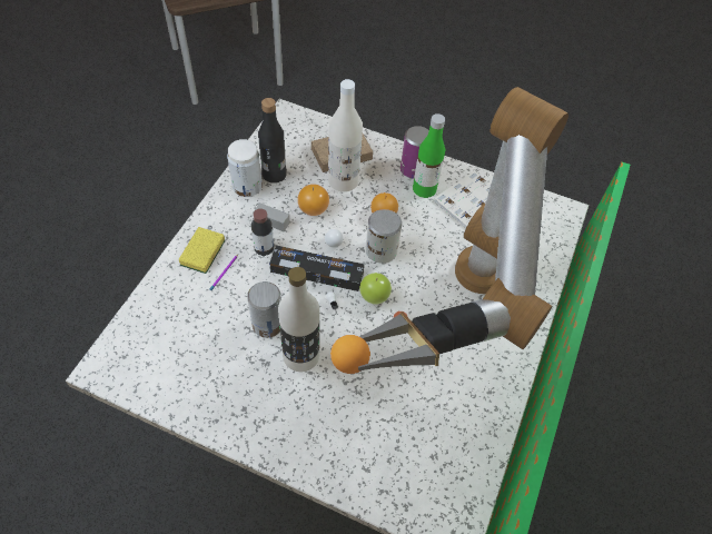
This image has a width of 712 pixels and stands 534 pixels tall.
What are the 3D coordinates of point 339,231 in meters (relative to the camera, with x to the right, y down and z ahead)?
(-0.037, -0.080, 1.521)

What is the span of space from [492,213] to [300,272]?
0.41 m

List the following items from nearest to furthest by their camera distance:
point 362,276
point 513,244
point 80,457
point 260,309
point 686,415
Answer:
point 513,244 → point 260,309 → point 362,276 → point 80,457 → point 686,415

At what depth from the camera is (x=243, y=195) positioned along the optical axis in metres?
1.60

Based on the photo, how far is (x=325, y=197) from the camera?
5.090ft

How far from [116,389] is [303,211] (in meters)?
0.57

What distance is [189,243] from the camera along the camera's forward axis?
150.1cm

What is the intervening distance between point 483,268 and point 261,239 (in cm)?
48.5

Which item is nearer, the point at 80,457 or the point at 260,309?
the point at 260,309

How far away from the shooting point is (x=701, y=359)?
2.28 meters

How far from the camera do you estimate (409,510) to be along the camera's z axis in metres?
1.22

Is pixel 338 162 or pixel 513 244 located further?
pixel 338 162

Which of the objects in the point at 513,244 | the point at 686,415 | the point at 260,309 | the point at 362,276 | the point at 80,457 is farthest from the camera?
the point at 686,415

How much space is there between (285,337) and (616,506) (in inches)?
50.91

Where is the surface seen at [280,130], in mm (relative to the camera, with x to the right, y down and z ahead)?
(-172, -311, 1532)

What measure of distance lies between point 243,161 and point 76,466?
1.11 meters

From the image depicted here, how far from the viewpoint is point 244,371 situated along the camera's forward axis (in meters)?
1.36

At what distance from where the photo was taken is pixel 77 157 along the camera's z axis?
2.67 metres

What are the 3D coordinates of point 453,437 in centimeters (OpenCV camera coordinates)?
(18.8, 33.1, 129.8)

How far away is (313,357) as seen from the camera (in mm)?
1332

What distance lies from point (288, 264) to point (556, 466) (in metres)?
1.14

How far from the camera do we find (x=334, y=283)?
147.1 cm
